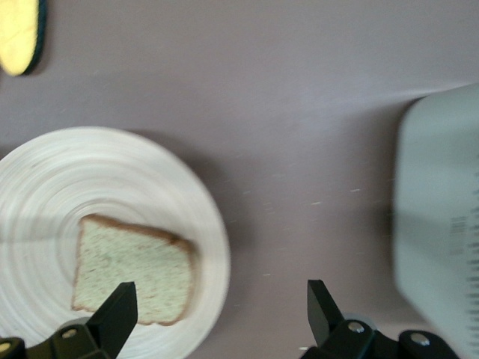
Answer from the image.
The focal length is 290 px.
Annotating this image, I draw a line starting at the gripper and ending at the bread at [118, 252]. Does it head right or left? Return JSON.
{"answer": "left"}

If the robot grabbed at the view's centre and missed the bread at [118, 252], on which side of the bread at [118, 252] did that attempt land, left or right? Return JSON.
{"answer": "right"}

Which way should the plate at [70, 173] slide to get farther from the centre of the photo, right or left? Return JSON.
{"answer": "left"}

